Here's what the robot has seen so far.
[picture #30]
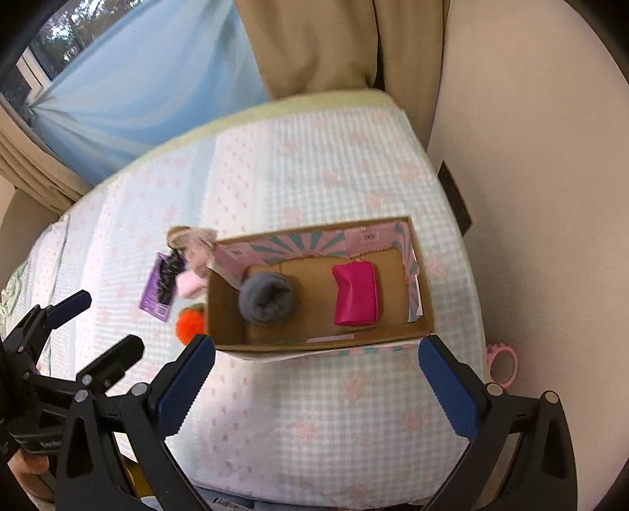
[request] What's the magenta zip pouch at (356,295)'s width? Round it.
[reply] about 7 centimetres
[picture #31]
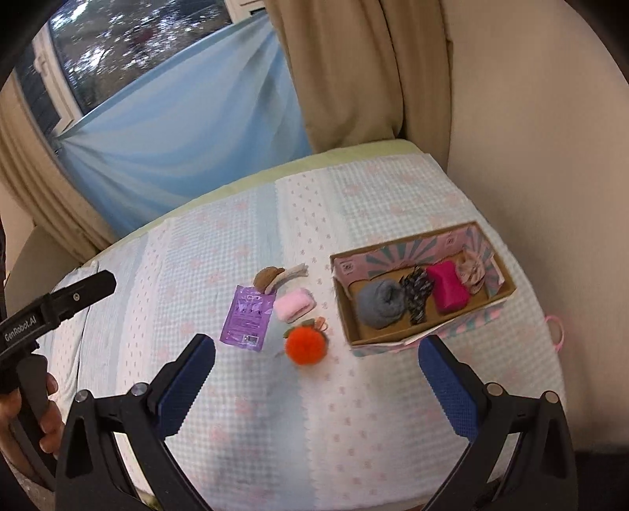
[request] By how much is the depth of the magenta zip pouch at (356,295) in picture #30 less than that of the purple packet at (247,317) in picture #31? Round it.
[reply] 17 centimetres
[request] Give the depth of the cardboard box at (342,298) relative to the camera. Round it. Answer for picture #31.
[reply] about 42 centimetres
